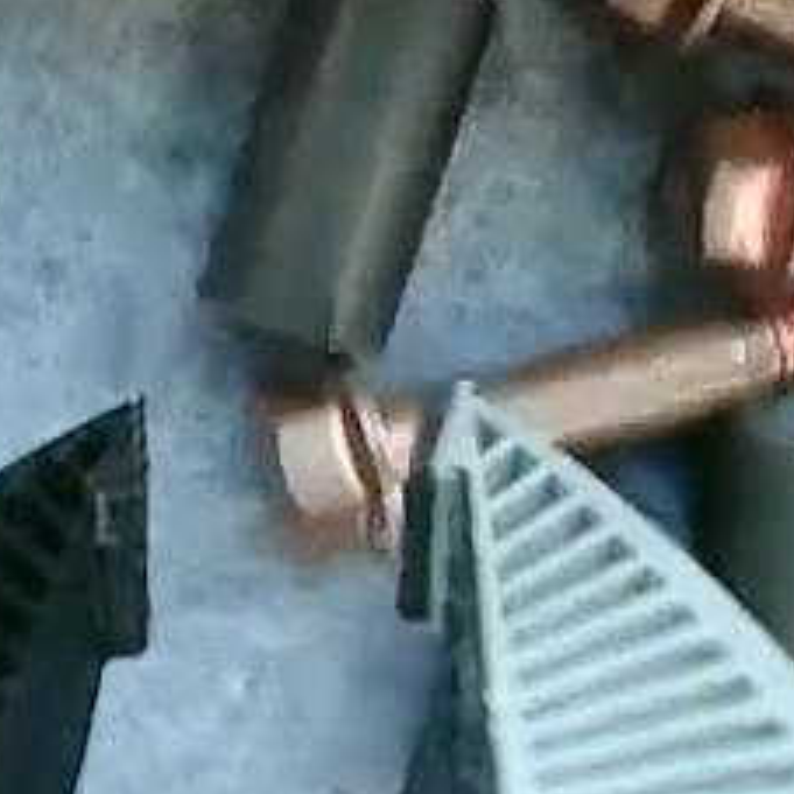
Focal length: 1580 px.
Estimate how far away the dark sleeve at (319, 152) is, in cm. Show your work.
Physical span ≈ 1.6 cm
Edges: (250, 128), (435, 193)
Apparent span = √((435 - 250)² + (193 - 128)²) = 196 px
Distance from the camera = focal length · physical span / apparent span = 1580 · 1.6 / 196 = 12.9 cm
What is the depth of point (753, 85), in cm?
14.1
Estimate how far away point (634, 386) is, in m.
0.13
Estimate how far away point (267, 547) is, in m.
0.14
